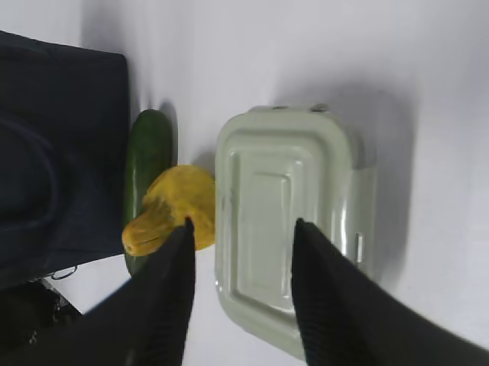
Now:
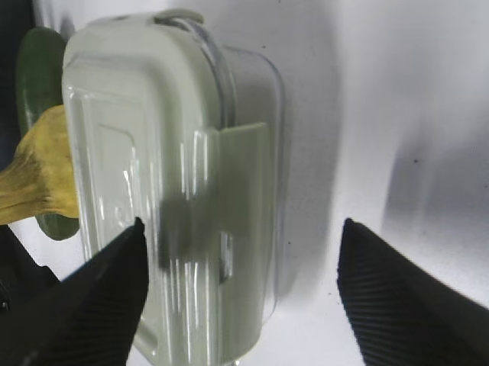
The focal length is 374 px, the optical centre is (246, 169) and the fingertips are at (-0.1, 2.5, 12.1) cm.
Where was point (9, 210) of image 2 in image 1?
[148, 243]
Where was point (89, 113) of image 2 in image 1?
[245, 166]
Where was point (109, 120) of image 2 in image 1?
[267, 168]
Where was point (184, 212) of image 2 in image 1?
[335, 221]
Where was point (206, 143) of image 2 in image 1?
[352, 178]
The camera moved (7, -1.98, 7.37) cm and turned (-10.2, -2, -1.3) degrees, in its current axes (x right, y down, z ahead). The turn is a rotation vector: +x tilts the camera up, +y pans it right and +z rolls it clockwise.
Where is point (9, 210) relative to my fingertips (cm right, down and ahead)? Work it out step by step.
Same point in image 1: (148, 243)
Lens distortion: small
Without the rotation = (148, 243) rotated by (10.2, 2, 1.3) degrees = (163, 173)
Parallax in x = 163 - 9 = 154 px
Pixels from centre = 163 - 246 = -83 px
Depth = (focal length * move right - pixels from centre * move ahead) / parallax = (374 * 7 - (-83) * 7.37) / 154 = (2618 - (-611.71)) / 154 = 3229.71 / 154 = 21.0 cm
Right of the camera: about -13.1 cm
Down from the camera: about 2.3 cm
From the fingertips = (right, down, depth) - fingertips = (-13.1, 2.3, 21.0) - (-0.1, 2.5, 12.1) = (-13.0, -0.2, 8.9) cm
If I closed now, would that point be between the fingertips? no
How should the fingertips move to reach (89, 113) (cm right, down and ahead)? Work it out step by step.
Same point in image 1: (245, 166)
Lens distortion: small
Without the rotation = (245, 166) rotated by (10.2, 2, 1.3) degrees = (259, 99)
Parallax in x = 259 - 89 = 170 px
Pixels from centre = 259 - 246 = 13 px
Depth = (focal length * move right - pixels from centre * move ahead) / parallax = (374 * 7 - 13 * 7.37) / 170 = (2618 - 95.81) / 170 = 2522.19 / 170 = 14.8 cm
Right of the camera = (x - centre x) * depth / focal length = (89 - 246) * 14.8 / 374 = -6.2 cm
Down from the camera = (y - centre y) * depth / focal length = (113 - 169) * 14.8 / 374 = -2.2 cm
From the fingertips = (right, down, depth) - fingertips = (-6.2, -2.2, 14.8) - (-0.1, 2.5, 12.1) = (-6.1, -4.7, 2.7) cm
If I closed now, would that point be between the fingertips? no
